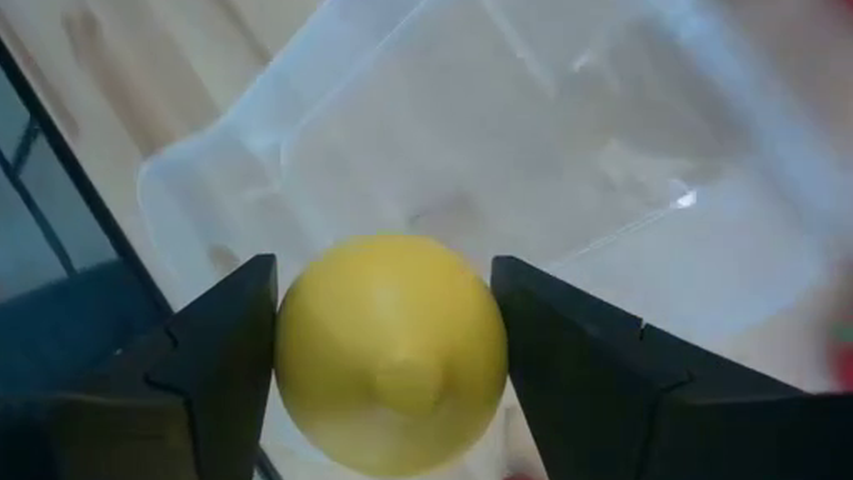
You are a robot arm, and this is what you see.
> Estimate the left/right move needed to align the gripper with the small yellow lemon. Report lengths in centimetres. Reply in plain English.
0.4 cm to the left to line up with the small yellow lemon.
